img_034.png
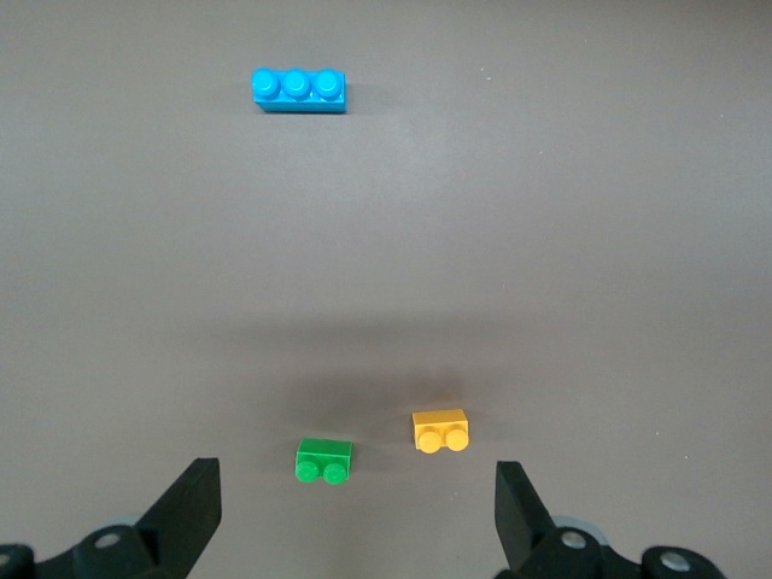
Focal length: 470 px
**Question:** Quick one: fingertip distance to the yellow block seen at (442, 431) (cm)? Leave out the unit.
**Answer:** 39.6

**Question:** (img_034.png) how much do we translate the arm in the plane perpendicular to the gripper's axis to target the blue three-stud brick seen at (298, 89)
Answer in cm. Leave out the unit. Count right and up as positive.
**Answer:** -8.3, +24.2

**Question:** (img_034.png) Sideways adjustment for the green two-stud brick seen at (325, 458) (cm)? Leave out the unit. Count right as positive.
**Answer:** -6.5

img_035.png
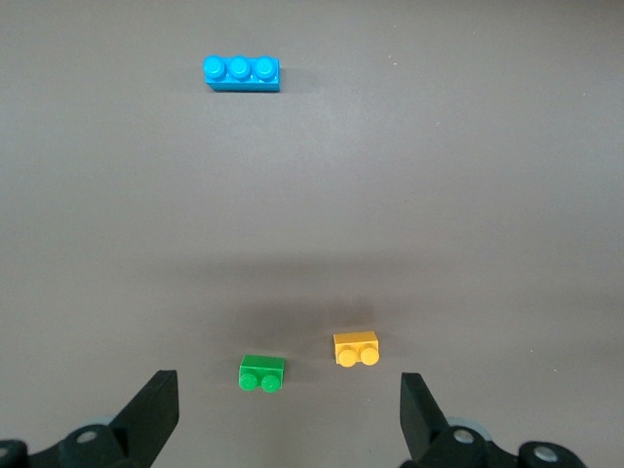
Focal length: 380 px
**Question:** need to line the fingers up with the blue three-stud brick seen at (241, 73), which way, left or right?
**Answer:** left

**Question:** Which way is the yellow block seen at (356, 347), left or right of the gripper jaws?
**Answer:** right

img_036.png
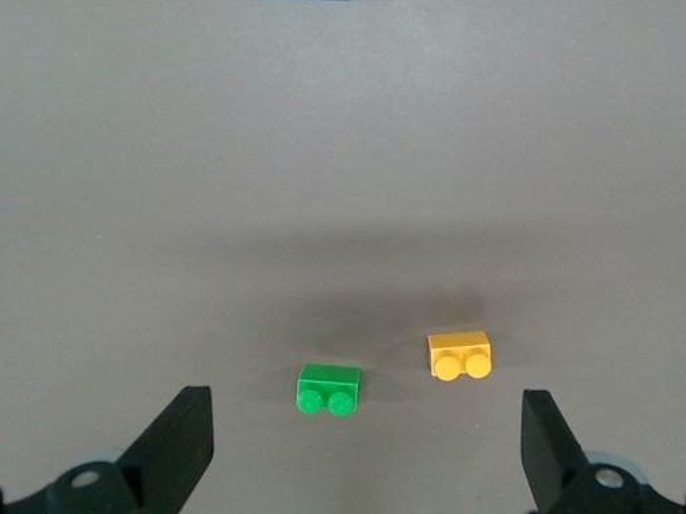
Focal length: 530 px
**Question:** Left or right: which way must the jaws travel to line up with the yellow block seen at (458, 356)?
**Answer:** right

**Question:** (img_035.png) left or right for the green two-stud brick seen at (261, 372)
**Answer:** left

